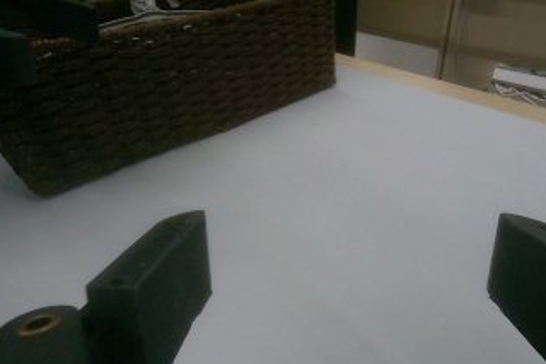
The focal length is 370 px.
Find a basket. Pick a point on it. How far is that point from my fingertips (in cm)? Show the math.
Where the fingertips would meet: pixel (344, 226), depth ≈ 11.2 cm
Basket: pixel (135, 94), depth ≈ 34.7 cm
Ahead = object depth - fingertip depth = 34.7 - 11.2 = 23.5 cm
Right of the fingertips ≈ -17.7 cm
Down from the fingertips ≈ -11.0 cm
Distance = √(ahead² + right² + down²) = √(23.5² + (-17.7)² + (-11.0)²) = 31.4 cm
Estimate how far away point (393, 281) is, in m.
0.243
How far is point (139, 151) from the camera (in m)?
0.370
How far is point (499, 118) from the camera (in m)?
0.420
